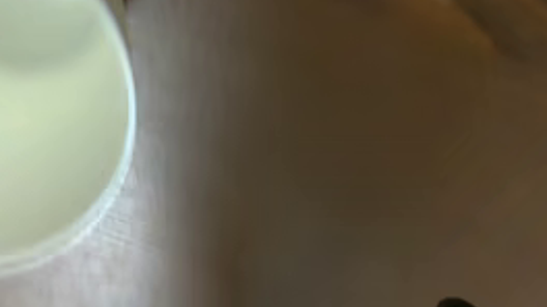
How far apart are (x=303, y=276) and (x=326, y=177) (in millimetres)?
42

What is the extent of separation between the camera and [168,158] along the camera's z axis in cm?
22.7

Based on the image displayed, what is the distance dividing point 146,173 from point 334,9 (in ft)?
0.27

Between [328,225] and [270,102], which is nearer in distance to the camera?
[270,102]

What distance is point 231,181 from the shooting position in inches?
9.22

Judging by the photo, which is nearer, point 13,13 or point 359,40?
point 13,13

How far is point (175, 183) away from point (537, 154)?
12.4cm

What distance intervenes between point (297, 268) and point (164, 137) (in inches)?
2.84

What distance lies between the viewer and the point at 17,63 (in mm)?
201

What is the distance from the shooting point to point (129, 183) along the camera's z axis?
0.23m

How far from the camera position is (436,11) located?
215mm

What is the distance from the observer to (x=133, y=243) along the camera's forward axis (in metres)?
0.24

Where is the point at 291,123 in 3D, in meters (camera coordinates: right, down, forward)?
(0.005, -0.010, 0.227)

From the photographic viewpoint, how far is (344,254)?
10.03 inches

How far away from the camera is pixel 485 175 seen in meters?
0.25

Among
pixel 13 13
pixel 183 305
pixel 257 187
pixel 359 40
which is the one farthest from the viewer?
pixel 183 305

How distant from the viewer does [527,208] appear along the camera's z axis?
0.26 meters

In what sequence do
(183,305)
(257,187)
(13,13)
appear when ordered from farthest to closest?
(183,305) > (257,187) > (13,13)

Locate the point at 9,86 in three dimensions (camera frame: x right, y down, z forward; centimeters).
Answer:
(-8.3, -2.1, 20.1)

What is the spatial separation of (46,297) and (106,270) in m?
0.03

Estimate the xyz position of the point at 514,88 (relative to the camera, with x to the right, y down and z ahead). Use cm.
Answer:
(7.7, -2.2, 23.2)

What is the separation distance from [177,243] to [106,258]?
2.6 cm
